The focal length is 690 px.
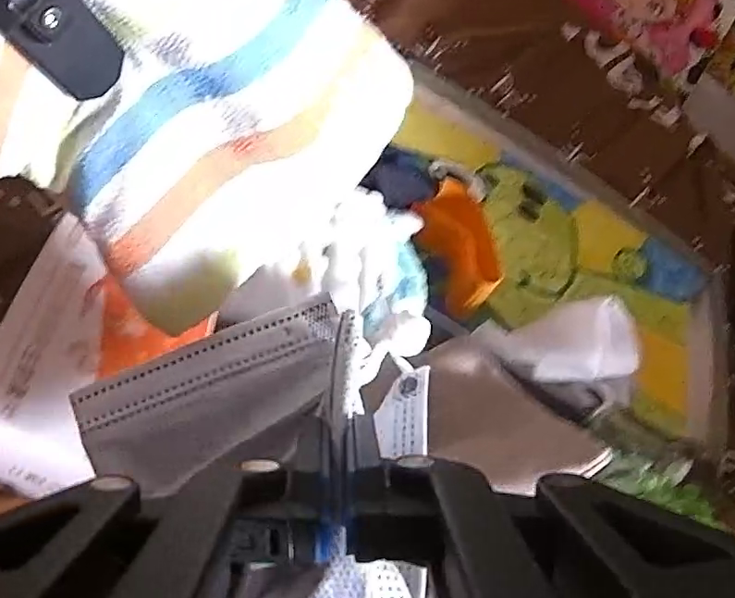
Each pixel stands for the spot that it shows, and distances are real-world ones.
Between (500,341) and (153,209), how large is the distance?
0.923ft

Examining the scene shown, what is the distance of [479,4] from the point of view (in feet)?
2.198

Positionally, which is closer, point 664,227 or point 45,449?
point 45,449

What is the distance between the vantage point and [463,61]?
0.634 meters

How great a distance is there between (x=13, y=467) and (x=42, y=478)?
1.1 centimetres

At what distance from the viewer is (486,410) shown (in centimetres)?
28.9

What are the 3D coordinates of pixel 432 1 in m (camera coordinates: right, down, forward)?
(0.069, -0.302, 0.652)

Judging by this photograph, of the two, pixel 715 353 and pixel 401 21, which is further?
pixel 401 21

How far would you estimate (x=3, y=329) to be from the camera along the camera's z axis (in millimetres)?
223

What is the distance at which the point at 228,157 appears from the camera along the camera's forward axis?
0.180 meters

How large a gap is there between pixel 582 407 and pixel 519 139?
0.943ft

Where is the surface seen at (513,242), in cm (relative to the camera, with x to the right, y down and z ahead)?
(11.9, -4.6, 54.8)

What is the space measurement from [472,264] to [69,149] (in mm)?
319

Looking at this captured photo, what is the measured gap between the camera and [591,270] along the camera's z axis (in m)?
0.568

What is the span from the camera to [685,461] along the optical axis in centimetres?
35.9

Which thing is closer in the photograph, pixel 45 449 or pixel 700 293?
pixel 45 449

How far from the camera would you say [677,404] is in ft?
1.660

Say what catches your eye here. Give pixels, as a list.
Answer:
- grey face mask (205, 388)
